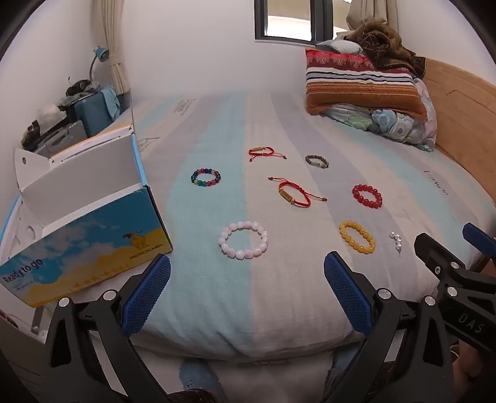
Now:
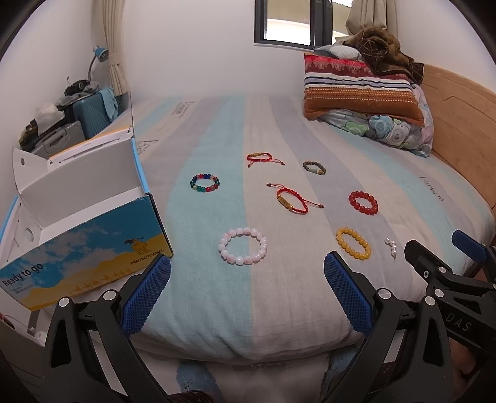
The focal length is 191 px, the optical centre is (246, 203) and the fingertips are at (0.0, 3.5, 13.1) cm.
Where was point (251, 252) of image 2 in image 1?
[252, 246]
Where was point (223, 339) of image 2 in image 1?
[222, 335]
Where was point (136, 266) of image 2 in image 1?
[135, 261]
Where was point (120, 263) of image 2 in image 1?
[119, 258]
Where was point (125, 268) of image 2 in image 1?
[124, 263]
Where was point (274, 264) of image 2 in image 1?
[275, 258]
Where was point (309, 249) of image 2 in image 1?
[311, 244]
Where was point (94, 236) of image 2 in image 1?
[92, 231]
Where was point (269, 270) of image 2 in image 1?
[270, 265]
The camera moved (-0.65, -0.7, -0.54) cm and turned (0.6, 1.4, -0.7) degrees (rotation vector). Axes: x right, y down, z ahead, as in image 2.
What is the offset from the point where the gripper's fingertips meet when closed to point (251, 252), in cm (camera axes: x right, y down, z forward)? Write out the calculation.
Same point in image 1: (252, 246)
Lens distortion: small
Without the rotation = (252, 246) rotated by (-0.6, -1.4, 0.7) degrees = (247, 248)
Shift in x = 247 − 251 = -4 px, too small to triangulate
Estimated depth ≈ 27.5 cm
Right of the camera = (x − centre x) × depth / focal length = (251 − 246) × 27.5 / 191 = 0.7 cm
Down from the camera = (y − centre y) × depth / focal length = (252 − 203) × 27.5 / 191 = 7.1 cm
Offset = (right, down, depth) − fingertips = (0.7, 7.1, 27.5) − (0.0, 3.5, 13.1) = (0.7, 3.6, 14.4) cm
Between the fingers? no
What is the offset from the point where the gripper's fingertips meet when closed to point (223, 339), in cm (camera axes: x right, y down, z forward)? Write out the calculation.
Same point in image 1: (222, 335)
Lens distortion: too large to triangulate
Estimated depth ≈ 19.6 cm
Right of the camera ≈ -3.0 cm
Down from the camera ≈ 17.3 cm
Offset = (right, down, depth) − fingertips = (-3.0, 17.3, 19.6) − (0.0, 3.5, 13.1) = (-3.0, 13.8, 6.5) cm
Between the fingers? no
